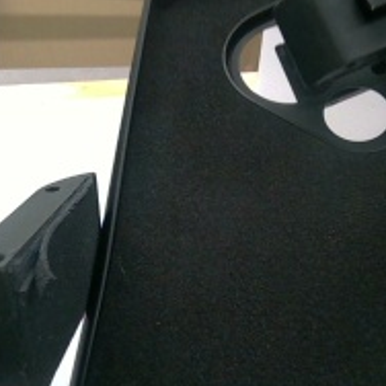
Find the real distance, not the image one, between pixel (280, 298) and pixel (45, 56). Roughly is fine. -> around 1.57 m
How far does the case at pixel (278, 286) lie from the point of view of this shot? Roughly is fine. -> around 0.09 m
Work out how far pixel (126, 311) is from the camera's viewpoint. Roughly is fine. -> around 0.09 m
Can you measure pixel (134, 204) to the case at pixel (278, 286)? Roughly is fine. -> around 0.04 m
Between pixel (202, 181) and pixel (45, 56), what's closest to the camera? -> pixel (202, 181)
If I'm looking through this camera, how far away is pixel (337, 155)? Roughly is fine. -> around 0.10 m
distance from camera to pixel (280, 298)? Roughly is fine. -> around 0.09 m
